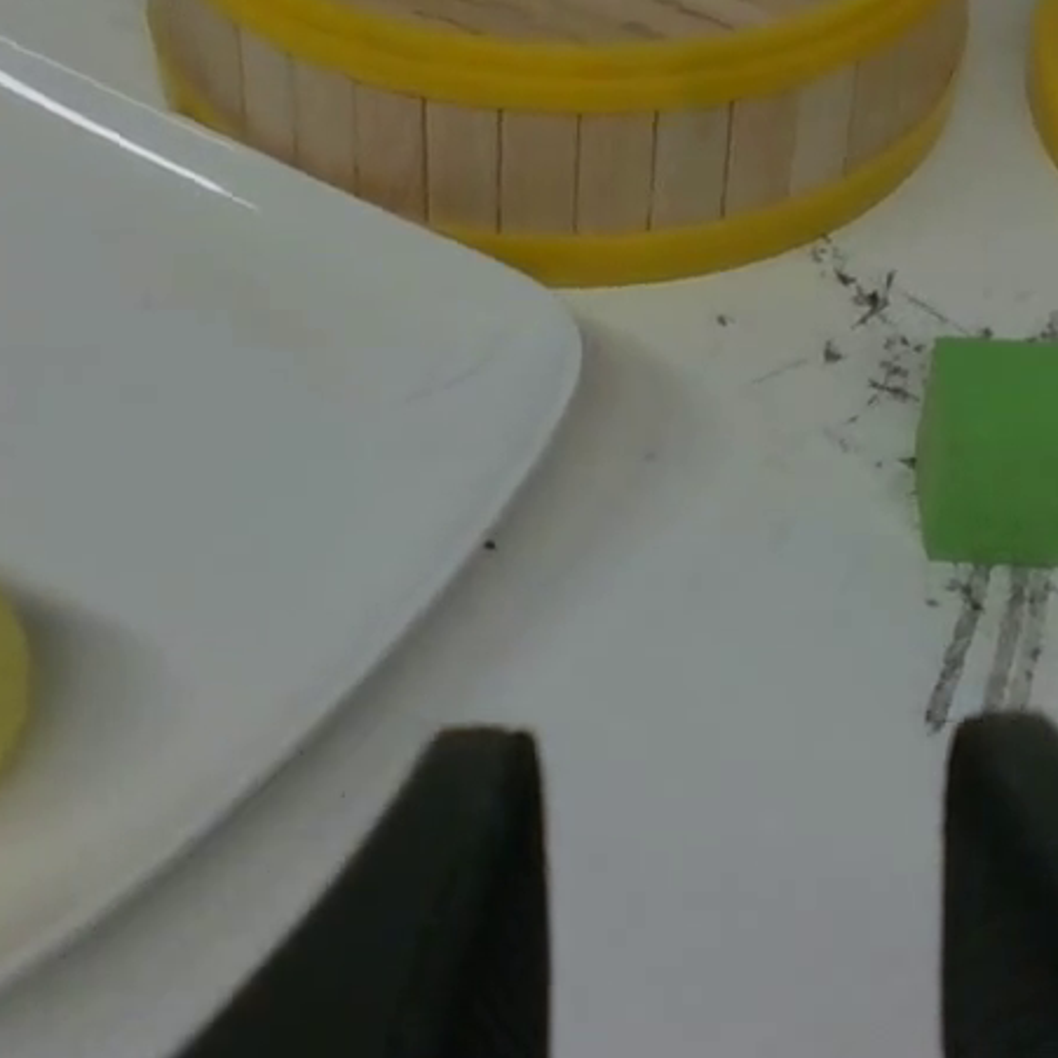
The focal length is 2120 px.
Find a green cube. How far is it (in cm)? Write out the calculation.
Pixel: (1019, 451)
Edge pixels: (1011, 563), (1018, 341)
Apparent size = √((1018 - 1011)² + (563 - 341)²) = 222 px
Actual size ≈ 4.3 cm
Depth = focal length × actual size / apparent size = 2120 × 4.3 / 222 = 41.1 cm
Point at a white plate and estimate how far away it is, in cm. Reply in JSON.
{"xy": [144, 376], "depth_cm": 44.2}
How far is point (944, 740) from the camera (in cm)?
37.9
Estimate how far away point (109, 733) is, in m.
0.373
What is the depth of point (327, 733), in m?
0.377
